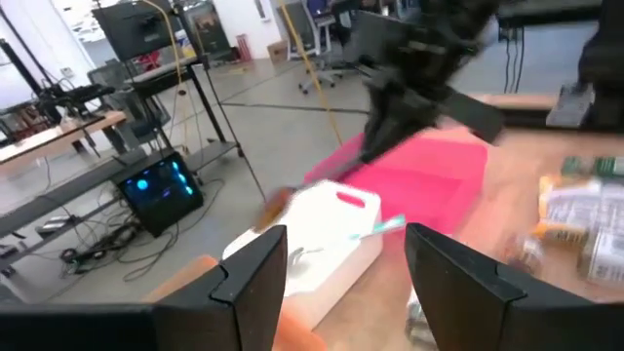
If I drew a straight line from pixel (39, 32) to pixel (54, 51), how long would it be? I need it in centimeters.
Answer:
23.0 cm or so.
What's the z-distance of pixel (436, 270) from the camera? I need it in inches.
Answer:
That's 3.3 in.
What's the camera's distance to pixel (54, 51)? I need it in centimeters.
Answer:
Pixel (54, 51) sits about 398.2 cm away.
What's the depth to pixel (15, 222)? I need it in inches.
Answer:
Depth: 73.8 in.
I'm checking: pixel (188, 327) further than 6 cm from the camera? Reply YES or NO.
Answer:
NO.
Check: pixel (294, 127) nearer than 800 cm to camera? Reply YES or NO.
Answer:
YES.
